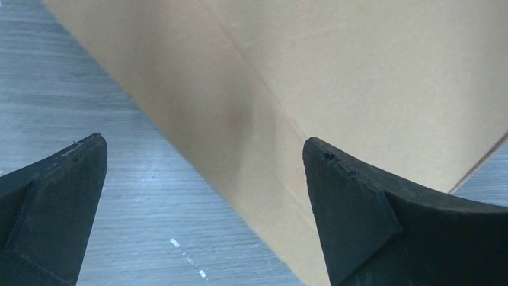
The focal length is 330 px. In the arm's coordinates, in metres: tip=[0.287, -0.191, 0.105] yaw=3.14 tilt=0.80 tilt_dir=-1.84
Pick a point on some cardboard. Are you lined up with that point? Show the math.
Cardboard: at (282, 32)
Spot straight below the gripper: (193, 135)
Gap right in the image ≈ 0.051 m
Gap up in the image ≈ 0.054 m
Image right, in the arm's axes = (cos(yaw), sin(yaw)) = (cos(3.14), sin(3.14)) = (-1.000, 0.002)
Image up, in the arm's axes = (-sin(yaw), cos(yaw)) = (-0.002, -1.000)
Move = gap right · image right + gap up · image up = 0.051 · (-1.000, 0.002) + 0.054 · (-0.002, -1.000) = (-0.051, -0.054) m
Target = tip + move = (0.287, -0.191) + (-0.051, -0.054) = (0.236, -0.245) m
Length of the move = √((-0.051)² + (-0.054)²) = 0.074 m
Lined up (within 0.02 m)? 0.074 ≥ 0.02, so no
